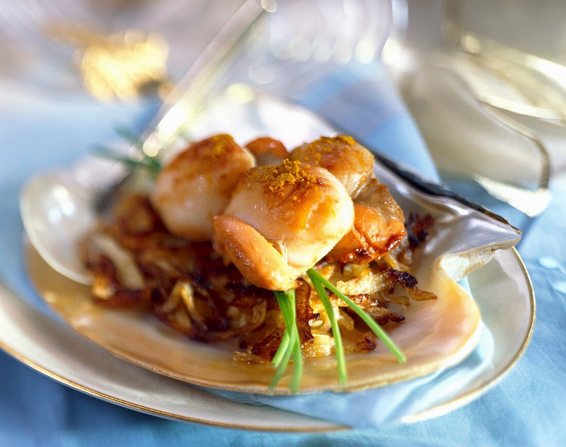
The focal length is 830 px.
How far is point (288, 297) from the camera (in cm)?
27.3
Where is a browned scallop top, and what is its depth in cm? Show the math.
Position in the image: (209, 163)
Edges: (158, 177), (248, 154)
Span in the image = √((248 − 158)² + (177 − 154)²) = 93 px
Physical span ≈ 3.6 cm
Depth = focal length × physical span / span in the image = 830 × 3.6 / 93 = 32.1 cm
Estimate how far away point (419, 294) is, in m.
0.278
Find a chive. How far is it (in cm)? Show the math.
Position in the image: (334, 325)
Edges: (311, 269), (346, 380)
Span in the image = √((346 − 311)² + (380 − 269)²) = 116 px
Physical span ≈ 3.6 cm
Depth = focal length × physical span / span in the image = 830 × 3.6 / 116 = 25.8 cm
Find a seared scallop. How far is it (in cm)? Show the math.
Position in the image: (282, 222)
Edges: (227, 260), (340, 183)
Span in the image = √((340 − 227)² + (260 − 183)²) = 137 px
Physical span ≈ 4.5 cm
Depth = focal length × physical span / span in the image = 830 × 4.5 / 137 = 27.3 cm
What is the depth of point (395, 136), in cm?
40.2
